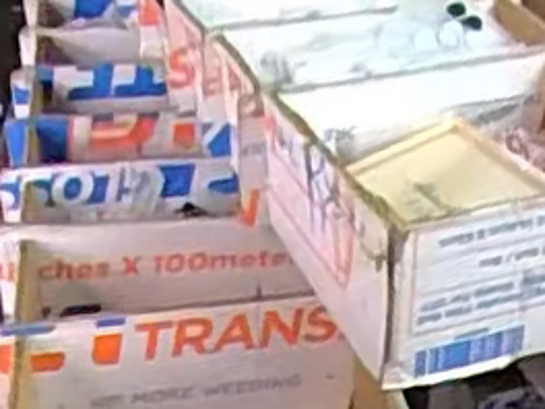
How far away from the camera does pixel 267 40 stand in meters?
0.609

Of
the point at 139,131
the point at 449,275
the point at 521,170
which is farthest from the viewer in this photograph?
the point at 139,131

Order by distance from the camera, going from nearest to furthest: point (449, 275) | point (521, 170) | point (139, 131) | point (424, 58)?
point (449, 275)
point (521, 170)
point (424, 58)
point (139, 131)

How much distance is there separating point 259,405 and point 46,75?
1.010 ft

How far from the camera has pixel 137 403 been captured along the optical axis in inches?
21.55

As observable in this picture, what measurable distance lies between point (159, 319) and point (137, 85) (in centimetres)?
28.6

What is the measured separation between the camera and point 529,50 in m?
0.582

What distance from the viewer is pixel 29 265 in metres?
0.591

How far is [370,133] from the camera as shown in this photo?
556mm

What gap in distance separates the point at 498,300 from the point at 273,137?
0.127m

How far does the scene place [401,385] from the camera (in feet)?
1.550

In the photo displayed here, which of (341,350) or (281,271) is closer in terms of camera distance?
(341,350)

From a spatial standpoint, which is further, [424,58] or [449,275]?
[424,58]

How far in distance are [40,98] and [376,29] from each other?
0.279 m

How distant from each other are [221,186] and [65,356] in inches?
5.94

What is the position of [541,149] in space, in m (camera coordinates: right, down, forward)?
(0.136, -0.028, 0.578)

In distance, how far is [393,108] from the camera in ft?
1.819

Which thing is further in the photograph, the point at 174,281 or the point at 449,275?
the point at 174,281

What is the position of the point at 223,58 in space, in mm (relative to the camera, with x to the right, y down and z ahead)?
(-24, -73, 585)

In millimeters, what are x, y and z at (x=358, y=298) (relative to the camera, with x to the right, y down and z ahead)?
(35, 38, 466)

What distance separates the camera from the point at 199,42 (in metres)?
0.623

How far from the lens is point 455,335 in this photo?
46.8 cm

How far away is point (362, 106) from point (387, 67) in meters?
0.036
